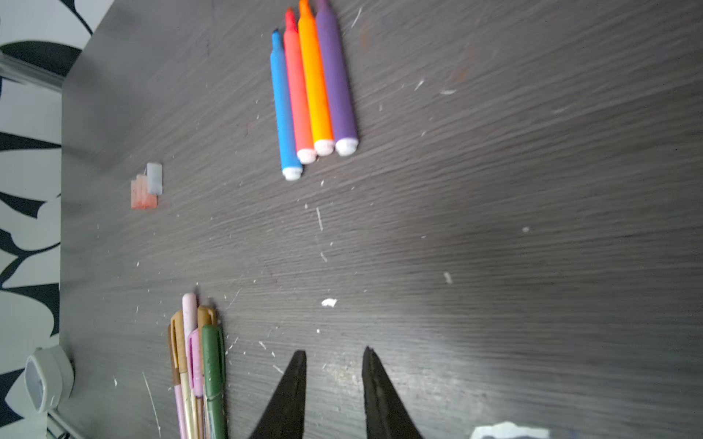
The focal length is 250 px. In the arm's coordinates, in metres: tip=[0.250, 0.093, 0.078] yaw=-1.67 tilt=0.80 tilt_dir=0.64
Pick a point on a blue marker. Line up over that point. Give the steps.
Blue marker: at (291, 167)
Spot straight below the gripper: (397, 318)
Gap right in the image ~ -0.072 m
Gap up in the image ~ 0.096 m
Image right, in the arm's axes = (cos(yaw), sin(yaw)) = (cos(-1.67), sin(-1.67)) = (-0.099, -0.995)
Image up, in the arm's axes = (-sin(yaw), cos(yaw)) = (0.995, -0.099)
Move = gap right * image right + gap up * image up = -0.072 * (-0.099, -0.995) + 0.096 * (0.995, -0.099) = (0.103, 0.062) m
New position = tip + move = (0.250, 0.093) + (0.103, 0.062) = (0.353, 0.155) m
Distance to move = sqrt(0.103**2 + 0.062**2) = 0.120 m
Lined up before moving (within 0.02 m)? 0.120 >= 0.02, so no
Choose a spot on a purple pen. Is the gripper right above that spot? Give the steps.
Purple pen: at (328, 29)
Spot straight below the gripper: (397, 318)
Gap right in the image ~ -0.039 m
Gap up in the image ~ 0.184 m
Image right, in the arm's axes = (cos(yaw), sin(yaw)) = (cos(-1.67), sin(-1.67)) = (-0.099, -0.995)
Image up, in the arm's axes = (-sin(yaw), cos(yaw)) = (0.995, -0.099)
Move = gap right * image right + gap up * image up = -0.039 * (-0.099, -0.995) + 0.184 * (0.995, -0.099) = (0.187, 0.021) m
New position = tip + move = (0.250, 0.093) + (0.187, 0.021) = (0.437, 0.114) m
Distance to move = sqrt(0.187**2 + 0.021**2) = 0.188 m
Lined up (within 0.02 m)? 0.188 >= 0.02, so no
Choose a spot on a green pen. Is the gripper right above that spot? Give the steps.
Green pen: at (213, 343)
Spot straight below the gripper: (397, 318)
Gap right in the image ~ -0.174 m
Gap up in the image ~ -0.043 m
Image right, in the arm's axes = (cos(yaw), sin(yaw)) = (cos(-1.67), sin(-1.67)) = (-0.099, -0.995)
Image up, in the arm's axes = (-sin(yaw), cos(yaw)) = (0.995, -0.099)
Move = gap right * image right + gap up * image up = -0.174 * (-0.099, -0.995) + (-0.043) * (0.995, -0.099) = (-0.026, 0.177) m
New position = tip + move = (0.250, 0.093) + (-0.026, 0.177) = (0.224, 0.270) m
Distance to move = sqrt((-0.026)**2 + 0.177**2) = 0.179 m
Lined up (within 0.02 m)? 0.179 >= 0.02, so no
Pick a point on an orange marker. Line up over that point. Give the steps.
Orange marker: at (320, 121)
Spot straight below the gripper: (397, 318)
Gap right in the image ~ -0.044 m
Gap up in the image ~ 0.121 m
Image right, in the arm's axes = (cos(yaw), sin(yaw)) = (cos(-1.67), sin(-1.67)) = (-0.099, -0.995)
Image up, in the arm's axes = (-sin(yaw), cos(yaw)) = (0.995, -0.099)
Move = gap right * image right + gap up * image up = -0.044 * (-0.099, -0.995) + 0.121 * (0.995, -0.099) = (0.125, 0.032) m
New position = tip + move = (0.250, 0.093) + (0.125, 0.032) = (0.375, 0.125) m
Distance to move = sqrt(0.125**2 + 0.032**2) = 0.129 m
Lined up before moving (within 0.02 m)? 0.129 >= 0.02, so no
